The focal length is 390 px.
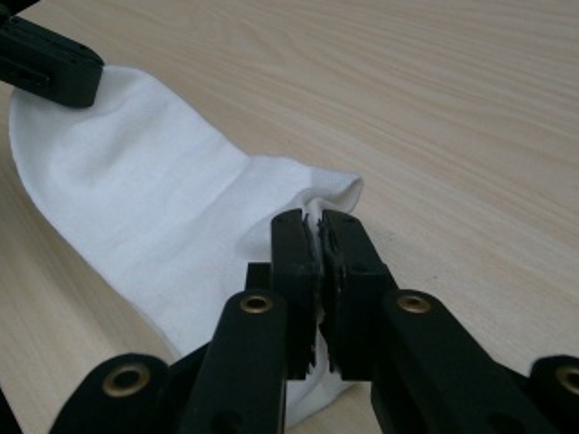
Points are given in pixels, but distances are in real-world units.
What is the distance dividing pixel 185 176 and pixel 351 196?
0.266ft

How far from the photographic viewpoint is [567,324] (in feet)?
0.503

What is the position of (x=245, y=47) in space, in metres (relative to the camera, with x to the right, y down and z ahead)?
(-0.033, -0.124, 0.287)

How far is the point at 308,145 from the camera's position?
22.4 cm

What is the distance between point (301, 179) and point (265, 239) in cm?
3.3

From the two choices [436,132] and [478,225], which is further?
[436,132]

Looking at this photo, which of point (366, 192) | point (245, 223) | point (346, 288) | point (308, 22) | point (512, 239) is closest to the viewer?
point (346, 288)

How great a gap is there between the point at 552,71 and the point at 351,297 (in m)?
0.230

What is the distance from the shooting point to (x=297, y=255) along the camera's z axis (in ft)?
0.276

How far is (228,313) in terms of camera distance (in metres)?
0.068

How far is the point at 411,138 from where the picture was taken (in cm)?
21.6

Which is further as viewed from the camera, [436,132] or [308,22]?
[308,22]

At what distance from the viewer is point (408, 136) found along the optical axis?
0.714 feet

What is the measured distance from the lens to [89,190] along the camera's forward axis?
0.578 feet

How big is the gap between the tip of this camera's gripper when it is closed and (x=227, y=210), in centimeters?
5.8

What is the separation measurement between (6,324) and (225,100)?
176 millimetres

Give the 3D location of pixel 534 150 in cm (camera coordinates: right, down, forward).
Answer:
(12.3, -3.3, 20.1)

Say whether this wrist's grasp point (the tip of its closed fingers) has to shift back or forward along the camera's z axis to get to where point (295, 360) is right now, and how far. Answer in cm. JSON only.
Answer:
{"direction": "back", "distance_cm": 3.6}

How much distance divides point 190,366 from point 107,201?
5.22 inches

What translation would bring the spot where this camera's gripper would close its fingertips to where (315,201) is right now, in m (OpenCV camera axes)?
(0.003, -0.012, 0.020)

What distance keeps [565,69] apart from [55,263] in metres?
0.303

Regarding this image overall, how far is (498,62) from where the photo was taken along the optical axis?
0.786ft

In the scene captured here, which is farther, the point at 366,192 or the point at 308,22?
the point at 308,22

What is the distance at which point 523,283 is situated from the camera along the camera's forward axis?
0.540 feet

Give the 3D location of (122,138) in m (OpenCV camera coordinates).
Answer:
(-0.079, -0.037, 0.184)

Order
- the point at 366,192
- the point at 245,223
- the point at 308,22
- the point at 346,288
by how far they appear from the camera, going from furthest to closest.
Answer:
the point at 308,22 → the point at 366,192 → the point at 245,223 → the point at 346,288

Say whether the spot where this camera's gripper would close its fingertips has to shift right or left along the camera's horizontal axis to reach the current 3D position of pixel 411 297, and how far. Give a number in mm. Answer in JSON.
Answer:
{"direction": "right", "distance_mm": 17}
